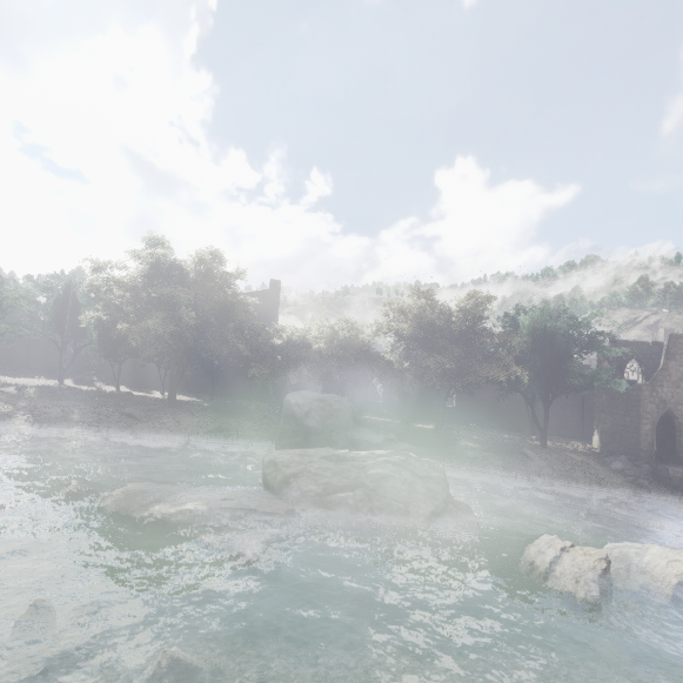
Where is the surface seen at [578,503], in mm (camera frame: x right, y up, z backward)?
(13699, -9459, -21592)

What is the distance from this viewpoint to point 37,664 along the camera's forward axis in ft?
22.2

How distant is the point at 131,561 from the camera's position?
11.0 meters

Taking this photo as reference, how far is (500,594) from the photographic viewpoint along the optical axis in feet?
39.2

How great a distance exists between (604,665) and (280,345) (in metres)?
25.4

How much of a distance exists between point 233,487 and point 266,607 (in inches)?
233

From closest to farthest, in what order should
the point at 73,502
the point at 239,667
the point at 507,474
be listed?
the point at 239,667 → the point at 73,502 → the point at 507,474

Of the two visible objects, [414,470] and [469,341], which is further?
[469,341]

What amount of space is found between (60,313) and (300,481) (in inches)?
1125

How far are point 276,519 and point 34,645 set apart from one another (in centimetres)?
643

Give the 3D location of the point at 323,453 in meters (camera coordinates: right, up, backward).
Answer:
(-0.77, -4.84, -15.95)

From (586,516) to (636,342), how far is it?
70.7 feet

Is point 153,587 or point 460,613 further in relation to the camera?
point 460,613

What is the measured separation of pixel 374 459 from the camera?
1548cm

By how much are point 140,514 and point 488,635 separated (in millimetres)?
11127

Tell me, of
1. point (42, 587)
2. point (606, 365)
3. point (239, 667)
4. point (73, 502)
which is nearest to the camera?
point (239, 667)

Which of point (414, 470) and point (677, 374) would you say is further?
point (677, 374)

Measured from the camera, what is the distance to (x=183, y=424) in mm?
24083

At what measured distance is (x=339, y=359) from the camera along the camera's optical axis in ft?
101

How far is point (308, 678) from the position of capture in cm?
747

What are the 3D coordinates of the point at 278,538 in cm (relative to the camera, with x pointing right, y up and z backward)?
(-199, -621, -1152)

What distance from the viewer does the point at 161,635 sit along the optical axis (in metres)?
8.22

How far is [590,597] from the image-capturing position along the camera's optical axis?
10662mm
